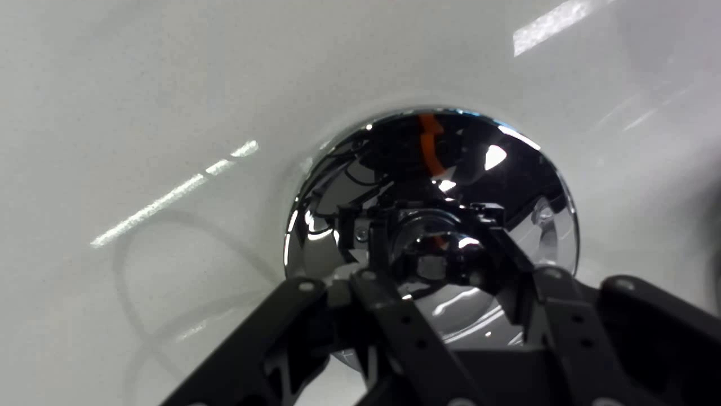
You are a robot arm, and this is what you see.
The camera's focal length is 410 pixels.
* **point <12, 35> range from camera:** 17.2 centimetres
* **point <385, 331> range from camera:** 9.3 centimetres
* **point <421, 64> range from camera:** 17.2 centimetres
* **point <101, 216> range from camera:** 19.7 centimetres
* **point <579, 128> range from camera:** 17.9 centimetres
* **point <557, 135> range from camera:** 18.0 centimetres
